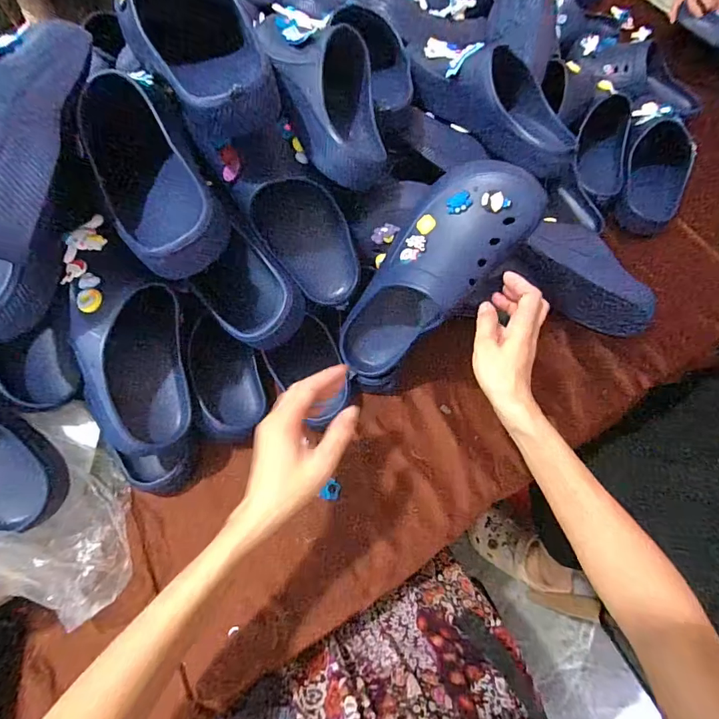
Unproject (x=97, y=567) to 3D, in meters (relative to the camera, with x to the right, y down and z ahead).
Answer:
(-0.268, 0.215, 0.465)

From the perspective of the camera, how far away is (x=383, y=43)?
614 millimetres

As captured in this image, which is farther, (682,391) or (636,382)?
(682,391)

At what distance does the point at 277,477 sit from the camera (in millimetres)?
358

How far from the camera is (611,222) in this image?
74.5 cm

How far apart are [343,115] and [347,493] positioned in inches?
17.42

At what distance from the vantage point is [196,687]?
17.76 inches

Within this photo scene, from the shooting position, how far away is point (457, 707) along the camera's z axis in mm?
436

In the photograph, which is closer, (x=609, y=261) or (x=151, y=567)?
(x=151, y=567)

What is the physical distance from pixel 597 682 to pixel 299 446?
3.499ft

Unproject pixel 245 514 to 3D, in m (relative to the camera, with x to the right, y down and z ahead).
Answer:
(-0.090, 0.124, 0.354)

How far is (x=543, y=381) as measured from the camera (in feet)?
2.013

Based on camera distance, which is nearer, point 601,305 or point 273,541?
point 273,541

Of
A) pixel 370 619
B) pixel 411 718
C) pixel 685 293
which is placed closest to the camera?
pixel 411 718

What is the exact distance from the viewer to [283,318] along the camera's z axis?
510 millimetres

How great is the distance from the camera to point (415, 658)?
0.496 meters

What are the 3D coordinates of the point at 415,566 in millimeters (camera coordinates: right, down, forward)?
(66, 240, 504)

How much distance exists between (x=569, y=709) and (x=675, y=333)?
87.0cm

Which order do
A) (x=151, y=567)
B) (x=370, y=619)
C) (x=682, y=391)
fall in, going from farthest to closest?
(x=682, y=391), (x=370, y=619), (x=151, y=567)

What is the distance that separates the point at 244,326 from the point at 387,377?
18.7 centimetres

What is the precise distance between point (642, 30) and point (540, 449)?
3.971 ft

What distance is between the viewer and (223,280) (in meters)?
0.492

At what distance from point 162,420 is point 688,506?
2.528 ft
